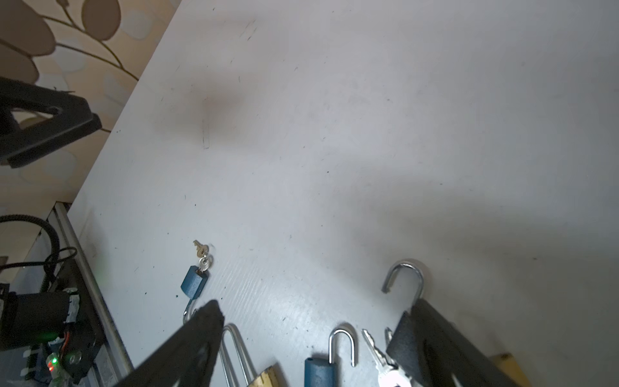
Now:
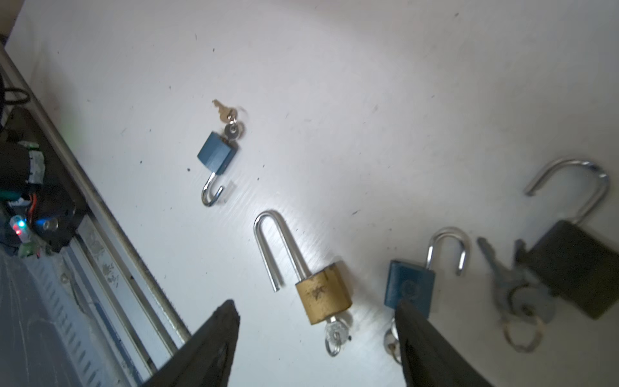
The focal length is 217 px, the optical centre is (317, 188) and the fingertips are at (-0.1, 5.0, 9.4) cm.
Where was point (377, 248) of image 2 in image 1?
[300, 348]
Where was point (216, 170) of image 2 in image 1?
[193, 296]
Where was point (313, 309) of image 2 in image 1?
out of view
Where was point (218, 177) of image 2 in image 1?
[195, 300]
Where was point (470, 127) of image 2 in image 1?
[345, 244]
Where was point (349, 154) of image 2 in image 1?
[277, 272]
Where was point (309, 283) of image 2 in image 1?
[255, 383]
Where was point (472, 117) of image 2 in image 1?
[345, 237]
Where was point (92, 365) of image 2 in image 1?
out of view
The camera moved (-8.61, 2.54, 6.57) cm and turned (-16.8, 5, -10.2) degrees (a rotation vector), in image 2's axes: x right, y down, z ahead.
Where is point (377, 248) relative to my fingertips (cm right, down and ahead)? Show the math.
Match in image 1: (300, 348)
Lens distortion: small
Without the rotation = (300, 348) rotated by (16.8, -5, 10.2) degrees = (265, 261)
Shift in x = 265 - 377 = -112 px
Pixels from centre = 265 - 317 = -52 px
Depth = (focal length * move right - pixels from centre * move ahead) / shift = (217 * (-8.61) - (-52) * 6.57) / (-112) = (-1868.37 - (-341.64)) / (-112) = -1526.73 / (-112) = 13.6 cm
Right of the camera: about 3.8 cm
Down from the camera: about 3.6 cm
From the fingertips = (right, down, depth) - fingertips = (3.8, 3.6, 13.6) - (-0.1, 5.0, 9.4) = (3.9, -1.4, 4.2) cm
Between the fingers? no
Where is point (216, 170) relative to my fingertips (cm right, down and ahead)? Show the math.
Match in image 1: (193, 296)
Lens distortion: small
Without the rotation = (193, 296) rotated by (16.8, -5, 10.2) degrees = (167, 205)
Shift in x = 167 - 216 = -49 px
Pixels from centre = 167 - 317 = -150 px
Depth = (focal length * move right - pixels from centre * move ahead) / shift = (217 * (-8.61) - (-150) * 6.57) / (-49) = (-1868.37 - (-985.5)) / (-49) = -882.87 / (-49) = 18.0 cm
Right of the camera = (x - centre x) * depth / focal length = (216 - 317) * 18.0 / 217 = -8.4 cm
Down from the camera = (y - centre y) * depth / focal length = (170 - 188) * 18.0 / 217 = -1.5 cm
From the fingertips = (right, down, depth) - fingertips = (-8.4, -1.5, 18.0) - (-0.1, 5.0, 9.4) = (-8.3, -6.5, 8.6) cm
Between the fingers? no
